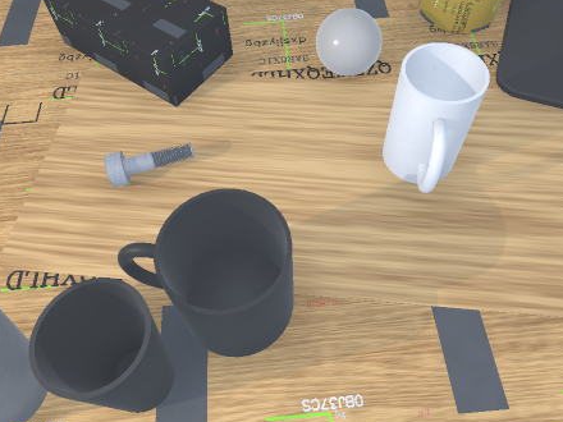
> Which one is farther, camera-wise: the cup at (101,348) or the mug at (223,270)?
The mug.
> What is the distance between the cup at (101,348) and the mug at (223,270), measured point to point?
10.6 cm.
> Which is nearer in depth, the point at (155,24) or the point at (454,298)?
The point at (454,298).
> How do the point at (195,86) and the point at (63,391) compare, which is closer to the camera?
The point at (63,391).
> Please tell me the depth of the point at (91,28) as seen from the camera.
48.2 cm.
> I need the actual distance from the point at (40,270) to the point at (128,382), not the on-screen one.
18.8 cm.
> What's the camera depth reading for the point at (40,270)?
41.4 cm.
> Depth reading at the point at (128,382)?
27.3 cm.
